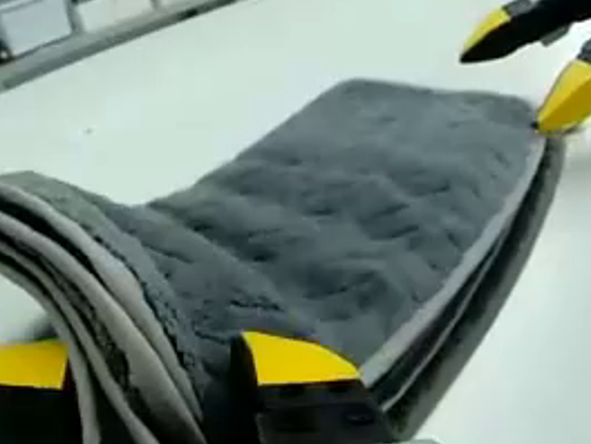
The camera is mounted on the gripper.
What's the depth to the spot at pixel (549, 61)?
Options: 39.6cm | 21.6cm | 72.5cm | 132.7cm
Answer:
39.6cm
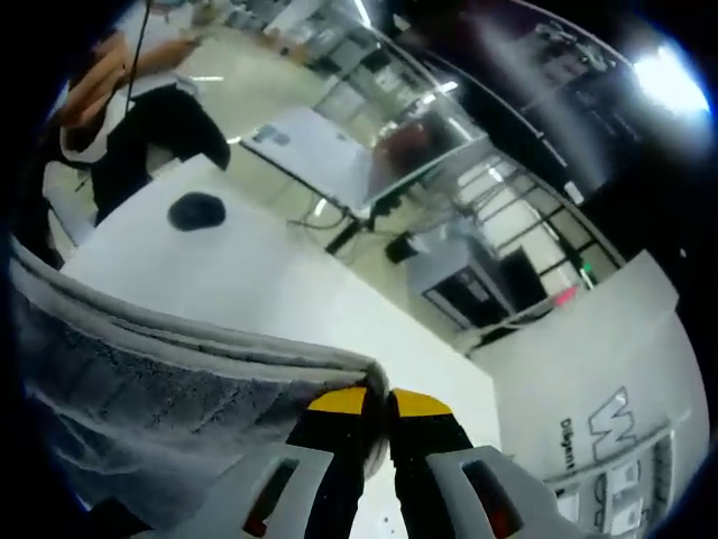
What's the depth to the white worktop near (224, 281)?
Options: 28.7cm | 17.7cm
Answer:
28.7cm
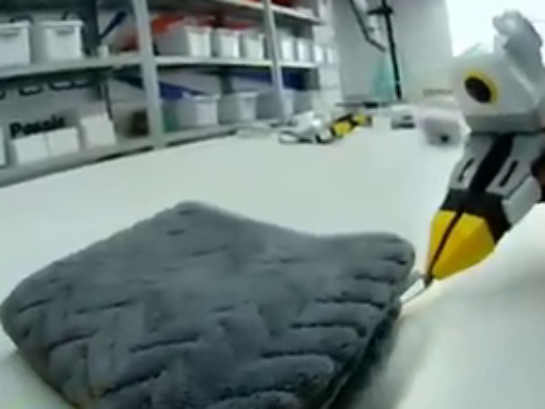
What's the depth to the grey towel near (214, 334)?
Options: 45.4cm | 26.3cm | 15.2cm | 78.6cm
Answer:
15.2cm
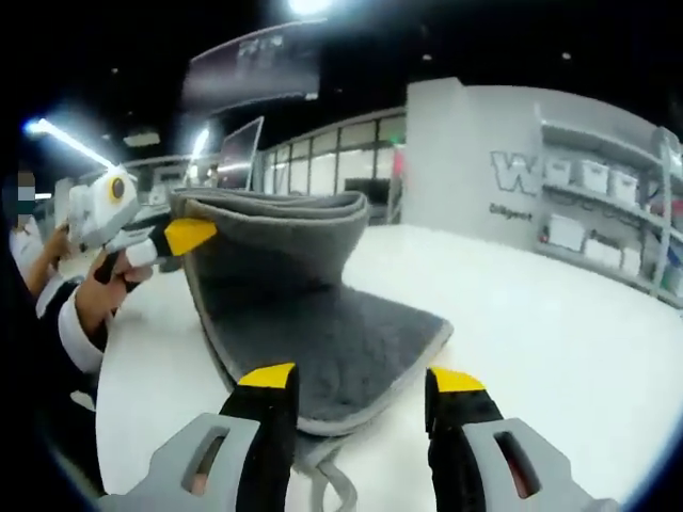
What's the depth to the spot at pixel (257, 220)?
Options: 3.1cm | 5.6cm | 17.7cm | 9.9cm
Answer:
17.7cm
